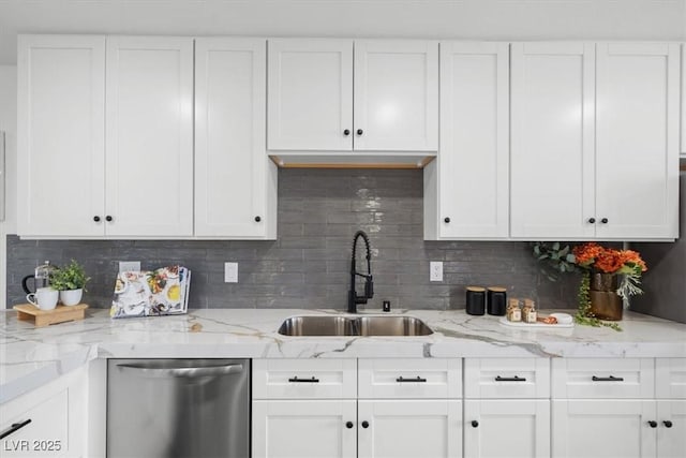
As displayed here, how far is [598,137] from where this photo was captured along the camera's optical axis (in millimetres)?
1866

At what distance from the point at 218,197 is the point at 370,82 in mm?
969

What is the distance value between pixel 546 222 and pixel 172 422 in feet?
6.42

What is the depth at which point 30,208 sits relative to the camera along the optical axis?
1826mm

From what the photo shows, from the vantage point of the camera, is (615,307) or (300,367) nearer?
(300,367)

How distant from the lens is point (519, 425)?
155cm

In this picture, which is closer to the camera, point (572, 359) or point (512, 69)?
point (572, 359)

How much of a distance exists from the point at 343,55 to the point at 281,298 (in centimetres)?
139

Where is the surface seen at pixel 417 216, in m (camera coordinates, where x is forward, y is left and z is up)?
(2.22, -0.45, 0.08)

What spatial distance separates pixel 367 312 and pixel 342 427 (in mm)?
721

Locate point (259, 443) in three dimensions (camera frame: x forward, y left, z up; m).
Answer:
(1.53, 0.35, -0.89)

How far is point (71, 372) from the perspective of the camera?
1391mm

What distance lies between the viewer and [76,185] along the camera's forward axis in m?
1.84

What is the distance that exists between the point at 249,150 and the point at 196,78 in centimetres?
45

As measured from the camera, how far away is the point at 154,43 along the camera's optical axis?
1856 millimetres

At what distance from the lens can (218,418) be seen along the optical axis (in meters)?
1.53

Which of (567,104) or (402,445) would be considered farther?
(567,104)

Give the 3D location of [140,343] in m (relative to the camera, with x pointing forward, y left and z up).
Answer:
(1.51, 0.83, -0.47)

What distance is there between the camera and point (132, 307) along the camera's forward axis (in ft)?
6.31

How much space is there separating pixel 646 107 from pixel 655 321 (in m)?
1.10

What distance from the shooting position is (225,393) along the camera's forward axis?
60.1 inches
